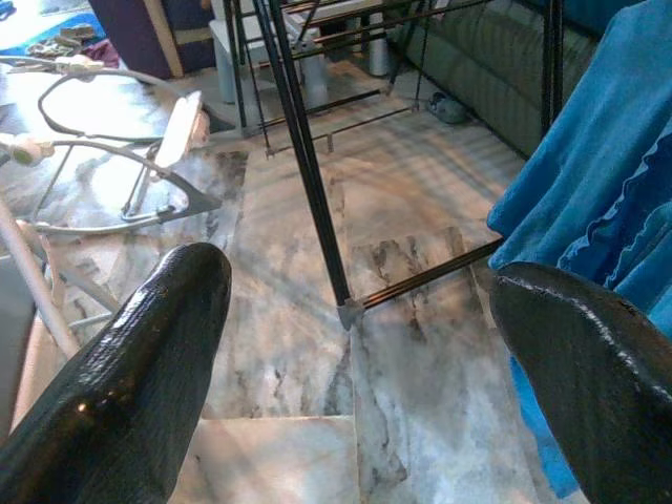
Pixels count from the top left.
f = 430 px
How far does point 517,426 lie from the point of view of this shot in m? Just the number. 0.813
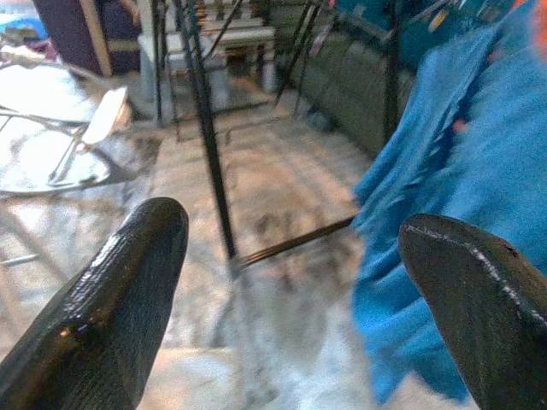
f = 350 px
How far does point 344,342 lie from the point of view of this shot in m? Just the number. 0.880
